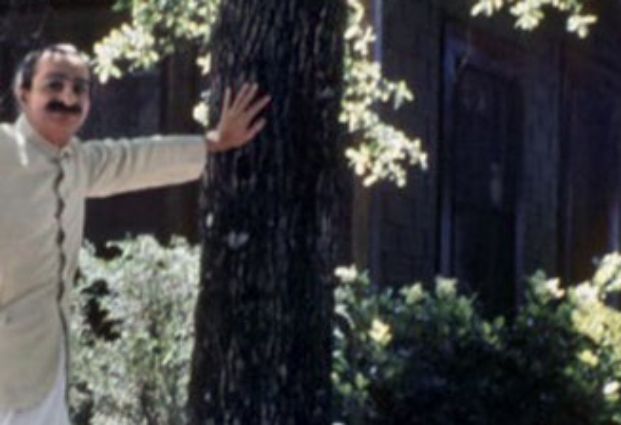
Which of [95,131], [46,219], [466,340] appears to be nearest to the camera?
[46,219]

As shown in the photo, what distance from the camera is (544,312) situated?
1090 centimetres

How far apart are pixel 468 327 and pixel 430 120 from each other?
3.11m

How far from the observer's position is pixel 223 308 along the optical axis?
6689 mm

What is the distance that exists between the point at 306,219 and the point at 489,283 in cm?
842

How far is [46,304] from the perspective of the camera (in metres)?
5.78

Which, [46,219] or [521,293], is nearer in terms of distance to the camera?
[46,219]

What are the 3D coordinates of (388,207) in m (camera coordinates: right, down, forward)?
(0.52, -0.03, 12.92)

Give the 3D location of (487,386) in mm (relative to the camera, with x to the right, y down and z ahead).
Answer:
(987, 971, 10725)

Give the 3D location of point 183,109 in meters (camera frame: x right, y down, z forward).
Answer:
(-0.82, -0.67, 12.49)

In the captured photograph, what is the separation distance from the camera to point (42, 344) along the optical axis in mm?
5716

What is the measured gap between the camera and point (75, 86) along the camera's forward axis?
5.86 m

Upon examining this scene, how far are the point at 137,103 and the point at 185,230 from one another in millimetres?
1011

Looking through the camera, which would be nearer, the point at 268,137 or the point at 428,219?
the point at 268,137

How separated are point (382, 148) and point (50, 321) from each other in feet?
12.6

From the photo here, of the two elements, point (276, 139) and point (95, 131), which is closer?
point (276, 139)

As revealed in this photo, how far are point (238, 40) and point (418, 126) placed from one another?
6.76 metres

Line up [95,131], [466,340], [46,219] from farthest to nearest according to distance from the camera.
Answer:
[95,131] > [466,340] > [46,219]

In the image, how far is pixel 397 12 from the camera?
13.1 metres

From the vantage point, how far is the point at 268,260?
665cm

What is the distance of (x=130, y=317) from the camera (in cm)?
974

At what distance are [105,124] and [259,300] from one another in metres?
6.53

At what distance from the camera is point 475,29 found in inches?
569
